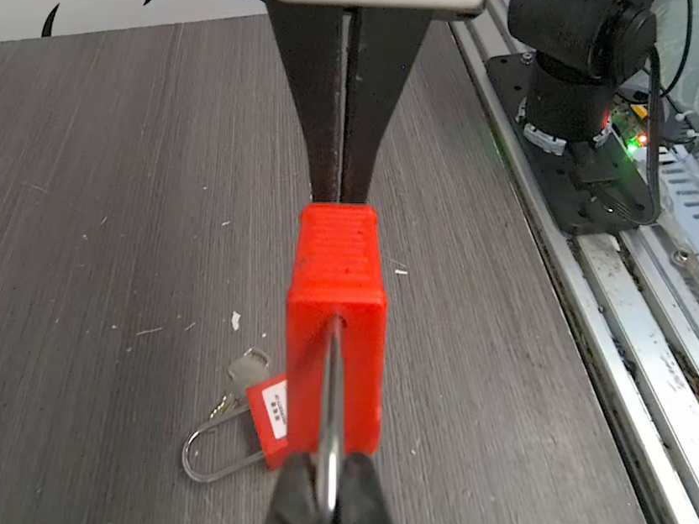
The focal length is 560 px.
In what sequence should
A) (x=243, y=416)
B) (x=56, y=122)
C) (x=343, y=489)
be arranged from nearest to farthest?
(x=343, y=489)
(x=243, y=416)
(x=56, y=122)

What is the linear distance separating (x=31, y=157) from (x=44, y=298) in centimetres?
15.9

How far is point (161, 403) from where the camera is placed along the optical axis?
1.140ft

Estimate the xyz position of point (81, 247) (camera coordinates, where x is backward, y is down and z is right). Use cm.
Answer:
(-42.0, -1.3, -20.3)

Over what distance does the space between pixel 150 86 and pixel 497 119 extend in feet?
1.101

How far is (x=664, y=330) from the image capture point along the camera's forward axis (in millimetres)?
371

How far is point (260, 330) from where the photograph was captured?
0.374 m

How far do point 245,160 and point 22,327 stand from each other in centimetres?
20.0

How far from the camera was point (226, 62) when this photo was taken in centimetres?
55.5

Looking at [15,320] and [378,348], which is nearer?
[378,348]

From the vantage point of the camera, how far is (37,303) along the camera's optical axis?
39.2 cm

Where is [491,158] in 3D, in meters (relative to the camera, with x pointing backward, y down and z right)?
(-0.457, -0.082, 0.115)

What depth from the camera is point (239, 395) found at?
0.348 meters

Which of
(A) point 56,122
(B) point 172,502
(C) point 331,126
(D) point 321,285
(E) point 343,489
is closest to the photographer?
(E) point 343,489

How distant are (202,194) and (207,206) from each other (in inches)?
0.58

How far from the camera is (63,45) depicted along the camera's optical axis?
593 millimetres

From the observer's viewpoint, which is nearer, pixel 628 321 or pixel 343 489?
pixel 343 489

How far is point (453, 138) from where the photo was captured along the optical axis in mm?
473

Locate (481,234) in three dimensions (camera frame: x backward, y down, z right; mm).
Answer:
(-412, -22, 94)

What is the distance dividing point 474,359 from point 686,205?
0.198m

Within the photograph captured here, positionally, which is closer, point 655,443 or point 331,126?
point 331,126

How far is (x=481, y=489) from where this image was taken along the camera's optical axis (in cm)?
31.6

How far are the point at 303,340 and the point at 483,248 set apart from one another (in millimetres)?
306
